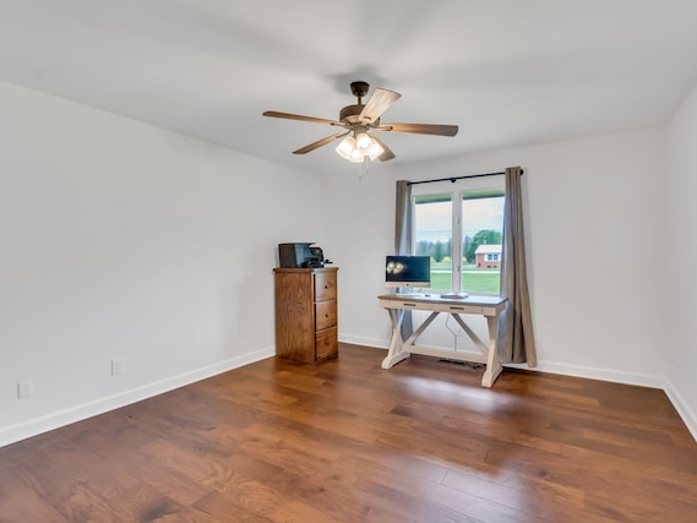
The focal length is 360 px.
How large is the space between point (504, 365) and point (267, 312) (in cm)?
273

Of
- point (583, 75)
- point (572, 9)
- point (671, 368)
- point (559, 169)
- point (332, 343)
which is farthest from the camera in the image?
point (332, 343)

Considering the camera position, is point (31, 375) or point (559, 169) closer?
point (31, 375)

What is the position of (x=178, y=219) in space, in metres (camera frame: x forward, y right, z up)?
(3.44, -1.57, 0.39)

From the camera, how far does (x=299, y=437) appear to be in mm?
2412

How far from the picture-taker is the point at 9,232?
2472 millimetres

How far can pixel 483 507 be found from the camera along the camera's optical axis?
1.70 m

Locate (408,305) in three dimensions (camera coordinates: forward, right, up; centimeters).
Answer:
(378, 64, -46)

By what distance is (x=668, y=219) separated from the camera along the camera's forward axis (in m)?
2.94

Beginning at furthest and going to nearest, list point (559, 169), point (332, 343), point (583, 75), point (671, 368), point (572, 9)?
1. point (332, 343)
2. point (559, 169)
3. point (671, 368)
4. point (583, 75)
5. point (572, 9)

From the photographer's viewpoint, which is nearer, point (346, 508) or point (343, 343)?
point (346, 508)

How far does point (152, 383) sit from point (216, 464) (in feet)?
4.69

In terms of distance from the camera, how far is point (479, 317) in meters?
4.02

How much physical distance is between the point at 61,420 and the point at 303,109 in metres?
2.84

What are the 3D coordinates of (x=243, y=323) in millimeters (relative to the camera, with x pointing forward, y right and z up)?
(4080, -1157, -694)

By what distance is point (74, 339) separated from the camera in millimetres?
2758

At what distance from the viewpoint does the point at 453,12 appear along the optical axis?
5.40 ft

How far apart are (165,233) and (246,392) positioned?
1595 mm

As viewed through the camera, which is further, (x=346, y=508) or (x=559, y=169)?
(x=559, y=169)

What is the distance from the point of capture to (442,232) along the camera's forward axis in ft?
14.0

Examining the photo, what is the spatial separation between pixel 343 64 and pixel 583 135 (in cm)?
255

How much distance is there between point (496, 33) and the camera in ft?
5.89

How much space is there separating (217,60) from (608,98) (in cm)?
265
